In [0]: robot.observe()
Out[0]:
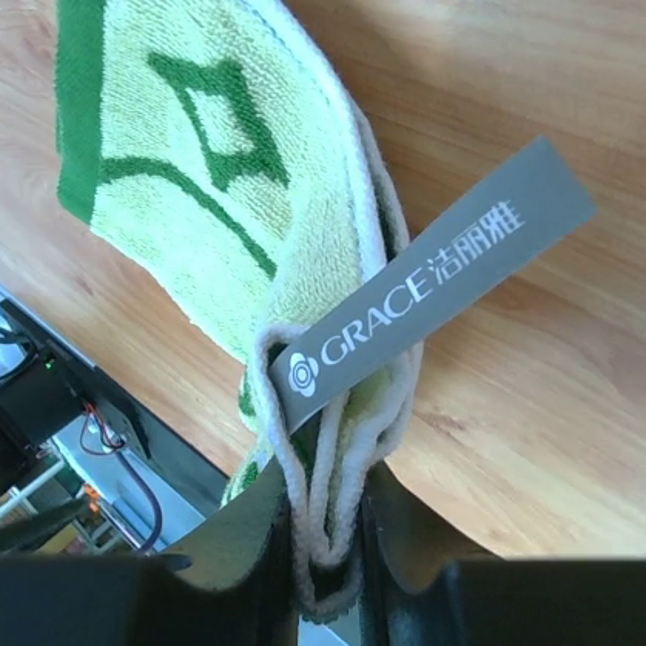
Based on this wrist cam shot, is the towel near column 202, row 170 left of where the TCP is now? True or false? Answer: True
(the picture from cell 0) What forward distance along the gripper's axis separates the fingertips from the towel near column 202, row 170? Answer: Approximately 0.070m
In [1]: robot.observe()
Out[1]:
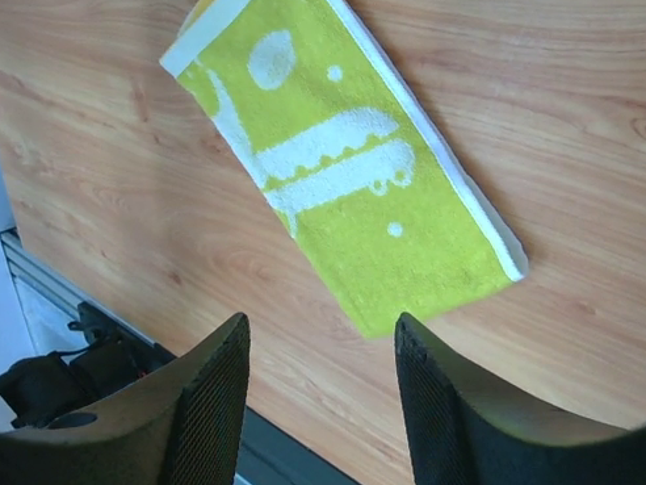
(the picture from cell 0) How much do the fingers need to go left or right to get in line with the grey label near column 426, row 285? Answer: Right: 0.015m
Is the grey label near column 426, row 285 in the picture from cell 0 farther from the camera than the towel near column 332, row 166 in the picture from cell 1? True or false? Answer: False
